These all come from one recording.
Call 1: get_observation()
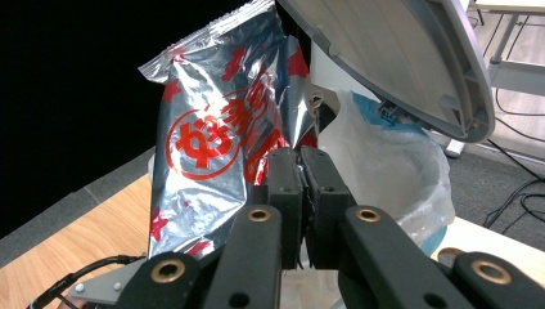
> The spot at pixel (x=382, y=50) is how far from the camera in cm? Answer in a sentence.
The distance from the camera to the spot at pixel (x=382, y=50) is 18.5 centimetres.
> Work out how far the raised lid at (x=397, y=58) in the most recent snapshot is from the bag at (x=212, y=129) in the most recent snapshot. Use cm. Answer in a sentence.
The estimated distance from the bag at (x=212, y=129) in the most recent snapshot to the raised lid at (x=397, y=58) in the most recent snapshot is 12.3 centimetres.
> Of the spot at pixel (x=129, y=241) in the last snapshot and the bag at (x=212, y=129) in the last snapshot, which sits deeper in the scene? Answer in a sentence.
For the spot at pixel (x=129, y=241) in the last snapshot versus the bag at (x=212, y=129) in the last snapshot, the deeper object is the spot at pixel (x=129, y=241) in the last snapshot.
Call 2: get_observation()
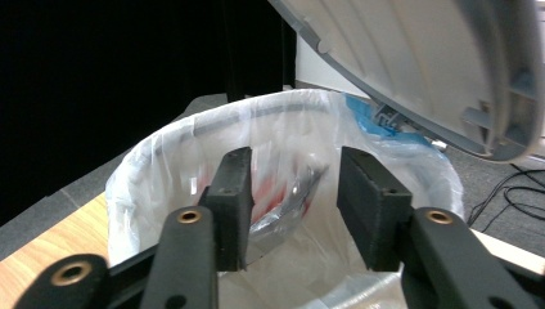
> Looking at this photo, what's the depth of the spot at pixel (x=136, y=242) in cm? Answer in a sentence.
In this image, the depth of the spot at pixel (x=136, y=242) is roughly 16.0 centimetres.
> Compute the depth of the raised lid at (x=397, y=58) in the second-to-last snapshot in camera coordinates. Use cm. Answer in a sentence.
The camera is separated from the raised lid at (x=397, y=58) in the second-to-last snapshot by 17.4 centimetres.
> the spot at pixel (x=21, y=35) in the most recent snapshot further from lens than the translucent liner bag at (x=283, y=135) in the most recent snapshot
Yep.
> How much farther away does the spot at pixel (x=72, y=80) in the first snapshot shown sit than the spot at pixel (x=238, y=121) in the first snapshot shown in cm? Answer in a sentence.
How much farther the spot at pixel (x=72, y=80) in the first snapshot shown is than the spot at pixel (x=238, y=121) in the first snapshot shown from the camera: 95.8 centimetres.
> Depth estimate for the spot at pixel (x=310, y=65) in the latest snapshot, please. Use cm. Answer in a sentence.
The camera is separated from the spot at pixel (x=310, y=65) in the latest snapshot by 166.7 centimetres.
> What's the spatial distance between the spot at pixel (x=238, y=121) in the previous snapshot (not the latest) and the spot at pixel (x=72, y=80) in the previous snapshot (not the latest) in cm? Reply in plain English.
Straight-line distance, the spot at pixel (x=238, y=121) in the previous snapshot (not the latest) to the spot at pixel (x=72, y=80) in the previous snapshot (not the latest): 126.3 centimetres.
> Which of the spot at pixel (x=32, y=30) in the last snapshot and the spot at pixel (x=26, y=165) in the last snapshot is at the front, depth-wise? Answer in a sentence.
The spot at pixel (x=32, y=30) in the last snapshot and the spot at pixel (x=26, y=165) in the last snapshot differ in depth, and the closer of them is the spot at pixel (x=32, y=30) in the last snapshot.
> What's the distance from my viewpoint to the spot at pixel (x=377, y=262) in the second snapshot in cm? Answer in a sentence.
The spot at pixel (x=377, y=262) in the second snapshot is at a depth of 7.9 centimetres.
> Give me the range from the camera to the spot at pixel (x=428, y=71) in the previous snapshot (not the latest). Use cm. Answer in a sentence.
Measured from the camera, the spot at pixel (x=428, y=71) in the previous snapshot (not the latest) is 14.6 centimetres away.
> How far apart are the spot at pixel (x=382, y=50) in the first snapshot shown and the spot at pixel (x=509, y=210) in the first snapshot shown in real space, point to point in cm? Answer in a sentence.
In the real scene, the spot at pixel (x=382, y=50) in the first snapshot shown and the spot at pixel (x=509, y=210) in the first snapshot shown are separated by 141.5 centimetres, point to point.
